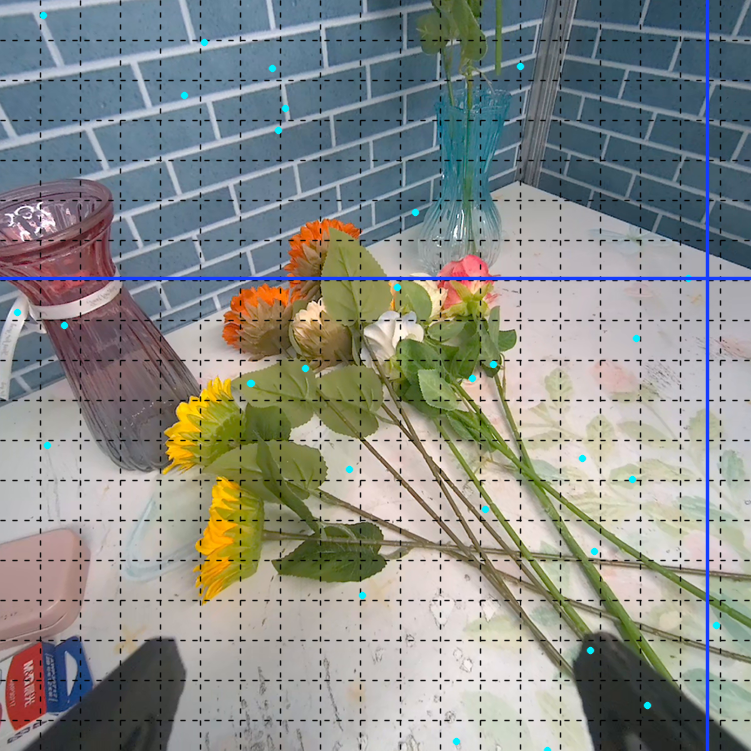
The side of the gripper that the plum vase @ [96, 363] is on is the left.
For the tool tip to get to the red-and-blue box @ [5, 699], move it 239 millimeters to the left, 192 millimeters down and 98 millimeters forward.
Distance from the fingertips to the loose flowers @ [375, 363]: 334 millimeters.
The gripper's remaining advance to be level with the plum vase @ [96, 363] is 242 millimeters.
